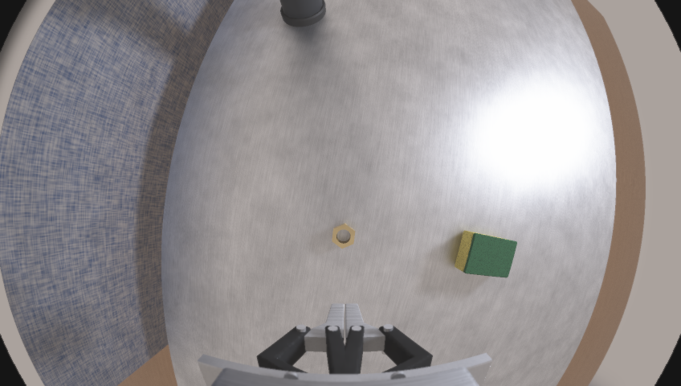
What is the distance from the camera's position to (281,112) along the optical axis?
35.2 centimetres

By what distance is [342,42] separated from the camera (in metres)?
0.355

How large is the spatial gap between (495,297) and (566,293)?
0.281m

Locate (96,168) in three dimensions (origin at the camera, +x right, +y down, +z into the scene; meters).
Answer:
(-0.494, -0.050, 0.273)

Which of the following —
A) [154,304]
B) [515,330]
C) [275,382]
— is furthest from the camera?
[154,304]

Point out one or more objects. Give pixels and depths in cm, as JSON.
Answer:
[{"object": "nut", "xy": [346, 242], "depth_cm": 33.2}, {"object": "sponge", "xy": [485, 255], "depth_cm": 30.4}]

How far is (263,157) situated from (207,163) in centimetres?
10.7

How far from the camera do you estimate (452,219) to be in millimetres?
345

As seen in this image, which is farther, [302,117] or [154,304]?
[154,304]

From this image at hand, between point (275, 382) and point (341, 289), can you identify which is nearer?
point (275, 382)

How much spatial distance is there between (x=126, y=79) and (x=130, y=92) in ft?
0.114

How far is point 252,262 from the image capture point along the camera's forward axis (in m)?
0.346

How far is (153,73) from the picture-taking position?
368 millimetres

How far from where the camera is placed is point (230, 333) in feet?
1.123

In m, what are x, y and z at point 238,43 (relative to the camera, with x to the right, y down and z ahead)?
(-0.202, -0.296, 0.358)

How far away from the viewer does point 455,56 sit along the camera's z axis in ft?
1.158

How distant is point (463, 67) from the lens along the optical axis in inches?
13.87

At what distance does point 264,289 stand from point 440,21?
621mm
